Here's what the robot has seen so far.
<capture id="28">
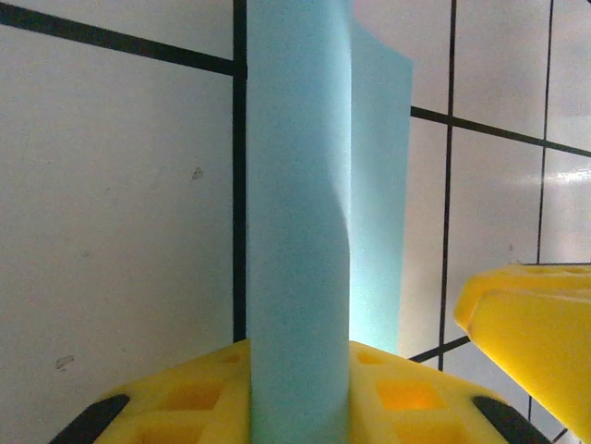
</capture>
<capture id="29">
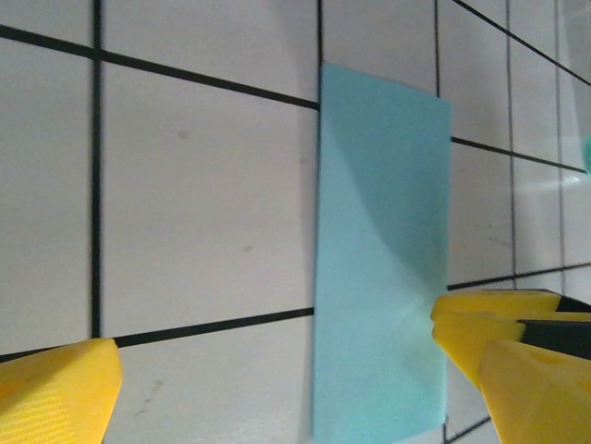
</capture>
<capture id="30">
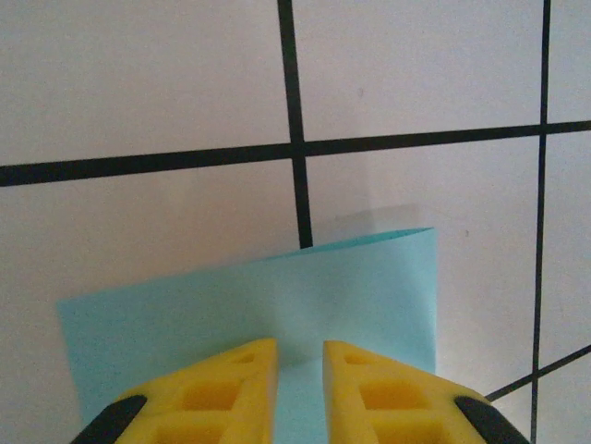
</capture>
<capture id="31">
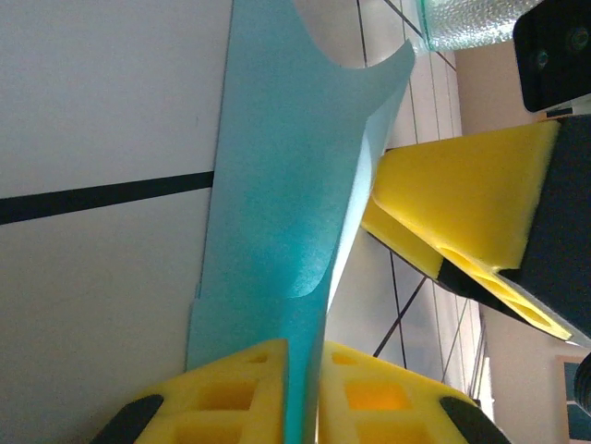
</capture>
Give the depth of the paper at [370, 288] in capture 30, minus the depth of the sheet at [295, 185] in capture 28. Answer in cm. 5
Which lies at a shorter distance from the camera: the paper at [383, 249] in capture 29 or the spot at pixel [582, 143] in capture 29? paper at [383, 249] in capture 29
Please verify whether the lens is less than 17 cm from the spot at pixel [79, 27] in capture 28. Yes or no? yes
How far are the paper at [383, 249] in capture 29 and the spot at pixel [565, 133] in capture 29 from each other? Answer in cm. 29
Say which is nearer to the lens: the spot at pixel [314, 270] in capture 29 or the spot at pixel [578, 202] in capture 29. spot at pixel [314, 270] in capture 29
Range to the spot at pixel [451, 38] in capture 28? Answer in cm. 15
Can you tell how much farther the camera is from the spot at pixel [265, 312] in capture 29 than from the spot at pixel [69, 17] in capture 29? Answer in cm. 4
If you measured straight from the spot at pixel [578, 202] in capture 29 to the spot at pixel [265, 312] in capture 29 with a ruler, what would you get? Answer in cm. 38
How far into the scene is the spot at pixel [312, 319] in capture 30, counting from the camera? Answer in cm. 10
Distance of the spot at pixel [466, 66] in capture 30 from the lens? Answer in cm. 11
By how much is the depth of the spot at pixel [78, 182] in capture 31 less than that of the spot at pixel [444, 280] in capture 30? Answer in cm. 6
